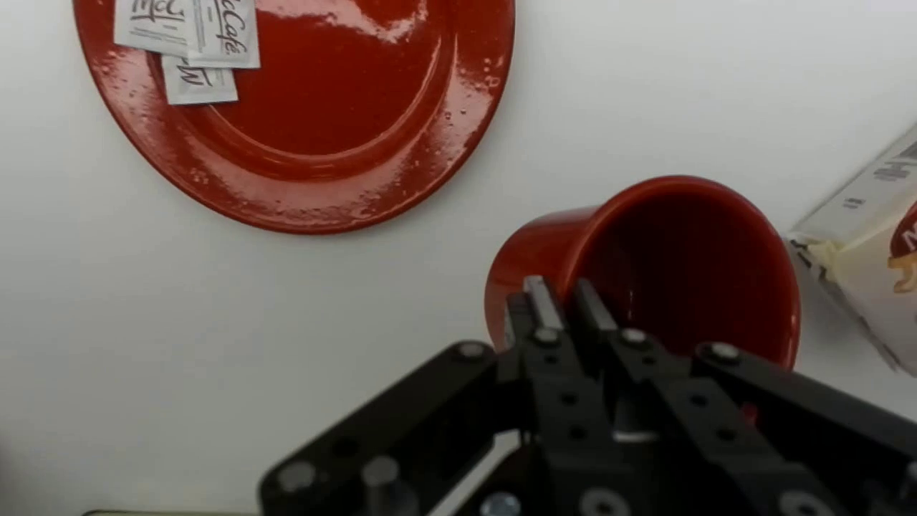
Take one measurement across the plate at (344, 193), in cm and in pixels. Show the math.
Physical size ≈ 24.4 cm
Opposite edges: (113, 116), (491, 116)
Apparent size = 491 - 113 = 378 px
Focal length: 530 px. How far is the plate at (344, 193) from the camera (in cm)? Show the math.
Distance from the camera = focal length * physical size / apparent size = 530 * 24.4 / 378 = 34.2 cm
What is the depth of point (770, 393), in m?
0.109
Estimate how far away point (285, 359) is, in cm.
41.7
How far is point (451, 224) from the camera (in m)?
0.380
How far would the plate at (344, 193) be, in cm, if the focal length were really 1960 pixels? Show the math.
Distance from the camera = focal length * physical size / apparent size = 1960 * 24.4 / 378 = 126.5 cm
